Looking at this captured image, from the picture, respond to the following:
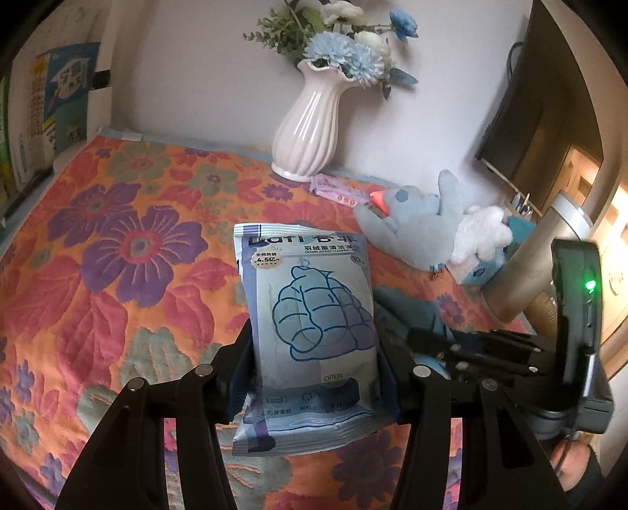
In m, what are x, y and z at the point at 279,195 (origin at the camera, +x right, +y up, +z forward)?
(-0.038, 0.083, 0.290)

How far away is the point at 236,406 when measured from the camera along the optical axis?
71 mm

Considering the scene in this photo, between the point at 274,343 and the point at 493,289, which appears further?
the point at 493,289

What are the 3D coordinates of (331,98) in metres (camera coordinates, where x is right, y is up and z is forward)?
(0.028, 0.214, 0.262)

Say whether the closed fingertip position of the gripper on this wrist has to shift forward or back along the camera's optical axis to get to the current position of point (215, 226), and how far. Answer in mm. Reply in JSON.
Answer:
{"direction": "forward", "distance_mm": 82}

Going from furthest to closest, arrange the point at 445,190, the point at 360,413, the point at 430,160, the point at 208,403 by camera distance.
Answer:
the point at 430,160
the point at 445,190
the point at 360,413
the point at 208,403

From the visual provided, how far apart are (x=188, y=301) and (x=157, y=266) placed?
0.042 metres

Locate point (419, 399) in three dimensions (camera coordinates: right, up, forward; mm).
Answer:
(36, -45, 65)

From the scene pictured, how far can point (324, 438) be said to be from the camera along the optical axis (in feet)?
0.259

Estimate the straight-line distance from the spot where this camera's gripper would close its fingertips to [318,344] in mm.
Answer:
35

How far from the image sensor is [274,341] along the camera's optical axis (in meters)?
0.095

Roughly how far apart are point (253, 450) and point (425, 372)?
73 millimetres

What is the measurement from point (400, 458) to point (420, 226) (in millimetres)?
226

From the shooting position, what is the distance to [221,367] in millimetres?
77

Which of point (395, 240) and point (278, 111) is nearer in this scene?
point (395, 240)

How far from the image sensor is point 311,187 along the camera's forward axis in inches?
12.47

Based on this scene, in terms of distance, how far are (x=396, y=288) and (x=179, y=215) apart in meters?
0.228

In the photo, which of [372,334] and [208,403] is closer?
[208,403]

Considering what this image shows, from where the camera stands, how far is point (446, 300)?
0.250 meters

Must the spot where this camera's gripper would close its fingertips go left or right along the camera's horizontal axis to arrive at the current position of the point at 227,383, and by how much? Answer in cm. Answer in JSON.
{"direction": "left", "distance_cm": 2.7}

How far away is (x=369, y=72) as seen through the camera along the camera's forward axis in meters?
0.227

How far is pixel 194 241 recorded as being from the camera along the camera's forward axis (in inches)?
7.52

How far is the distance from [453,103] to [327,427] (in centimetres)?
58.8

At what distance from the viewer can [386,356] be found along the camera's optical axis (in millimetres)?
88

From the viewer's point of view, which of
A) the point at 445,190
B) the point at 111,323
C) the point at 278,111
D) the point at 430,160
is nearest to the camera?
the point at 111,323

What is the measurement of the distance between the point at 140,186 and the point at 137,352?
0.650ft

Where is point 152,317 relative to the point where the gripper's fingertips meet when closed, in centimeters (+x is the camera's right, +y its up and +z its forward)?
(-10.3, -0.2, 0.1)
